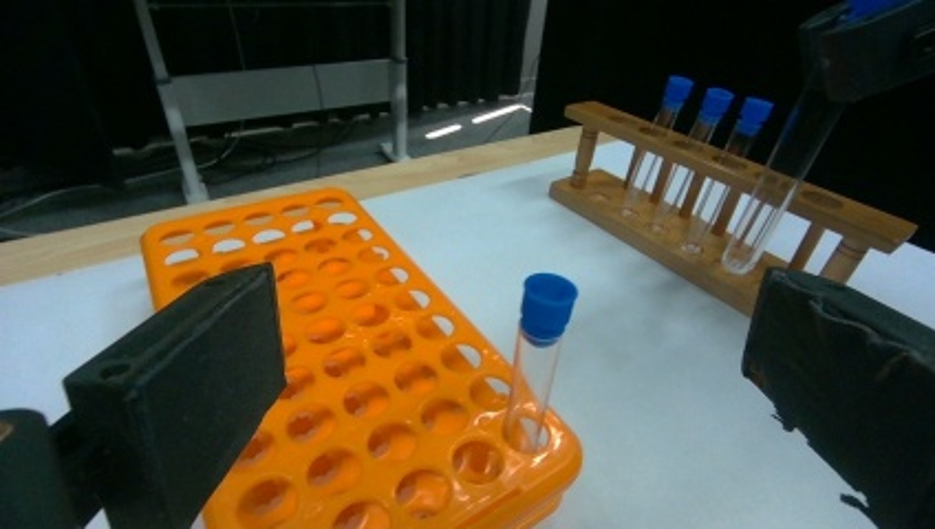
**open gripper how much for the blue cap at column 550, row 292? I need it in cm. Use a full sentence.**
To grasp the blue cap at column 550, row 292, the gripper must open about 1.4 centimeters.

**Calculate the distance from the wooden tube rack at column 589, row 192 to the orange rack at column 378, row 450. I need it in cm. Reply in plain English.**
Straight-line distance, the wooden tube rack at column 589, row 192 to the orange rack at column 378, row 450: 31.7 centimeters.

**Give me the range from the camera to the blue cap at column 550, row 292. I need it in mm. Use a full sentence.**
From the lens, the blue cap at column 550, row 292 is about 145 millimeters away.

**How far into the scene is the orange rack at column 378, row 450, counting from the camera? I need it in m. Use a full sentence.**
The estimated depth of the orange rack at column 378, row 450 from the camera is 0.177 meters.

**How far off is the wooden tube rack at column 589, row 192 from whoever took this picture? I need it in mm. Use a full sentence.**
Along the camera's viewing axis, the wooden tube rack at column 589, row 192 is 427 millimeters out.

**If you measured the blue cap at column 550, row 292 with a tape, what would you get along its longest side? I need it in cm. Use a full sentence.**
In real life, the blue cap at column 550, row 292 is about 2.0 centimeters long.

